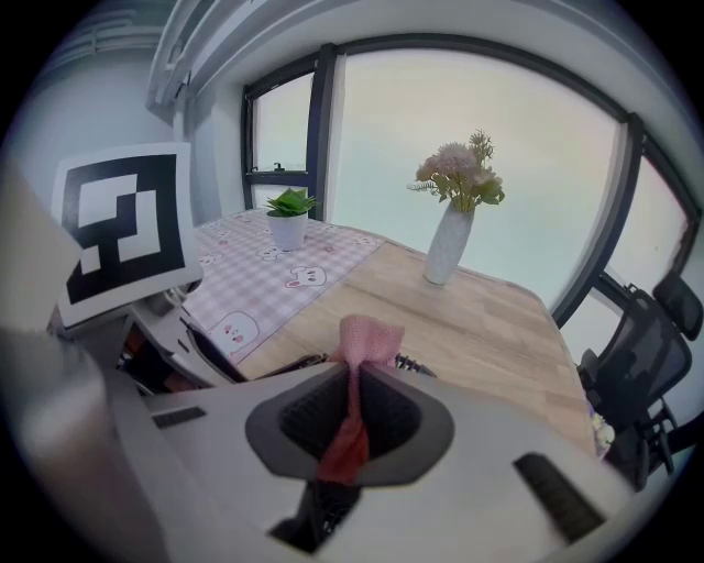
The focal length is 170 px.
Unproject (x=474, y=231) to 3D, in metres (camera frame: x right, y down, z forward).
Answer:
(0.624, -0.263, 0.729)

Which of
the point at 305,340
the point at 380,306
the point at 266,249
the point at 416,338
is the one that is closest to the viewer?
the point at 305,340

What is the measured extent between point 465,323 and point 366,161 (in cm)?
98.4

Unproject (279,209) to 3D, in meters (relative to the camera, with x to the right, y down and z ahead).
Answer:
(-0.184, -0.181, 0.373)

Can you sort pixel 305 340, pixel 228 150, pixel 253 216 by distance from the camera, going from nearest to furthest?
pixel 305 340, pixel 253 216, pixel 228 150

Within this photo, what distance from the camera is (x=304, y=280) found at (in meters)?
0.337

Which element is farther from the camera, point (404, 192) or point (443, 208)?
point (404, 192)

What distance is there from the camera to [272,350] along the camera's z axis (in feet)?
0.675

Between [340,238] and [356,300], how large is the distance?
30.9cm

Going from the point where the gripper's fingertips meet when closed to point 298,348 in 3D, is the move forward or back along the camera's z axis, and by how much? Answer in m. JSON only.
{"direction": "forward", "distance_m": 0.108}

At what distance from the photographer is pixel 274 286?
0.313 meters

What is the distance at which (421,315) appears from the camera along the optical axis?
29.2 cm

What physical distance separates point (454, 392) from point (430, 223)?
0.945m

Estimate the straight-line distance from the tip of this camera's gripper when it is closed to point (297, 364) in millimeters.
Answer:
62

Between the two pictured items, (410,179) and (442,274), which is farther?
(410,179)

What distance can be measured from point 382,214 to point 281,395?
1.039 m

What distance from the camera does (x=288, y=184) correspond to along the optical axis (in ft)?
3.548

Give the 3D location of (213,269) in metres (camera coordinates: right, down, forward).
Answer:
(-0.343, -0.030, 0.336)

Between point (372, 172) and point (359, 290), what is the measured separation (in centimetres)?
85.8

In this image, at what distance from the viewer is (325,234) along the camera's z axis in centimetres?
56.0

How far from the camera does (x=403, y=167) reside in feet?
2.530

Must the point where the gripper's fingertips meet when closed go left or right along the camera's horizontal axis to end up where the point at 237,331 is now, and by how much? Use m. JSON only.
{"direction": "left", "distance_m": 0.172}

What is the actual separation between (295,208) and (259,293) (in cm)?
22.6

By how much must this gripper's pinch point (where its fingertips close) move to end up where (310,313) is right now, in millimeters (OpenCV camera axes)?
(-65, 0, 161)

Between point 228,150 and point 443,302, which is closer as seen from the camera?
point 443,302

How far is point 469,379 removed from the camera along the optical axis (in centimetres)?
18.9

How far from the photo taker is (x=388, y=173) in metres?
0.825
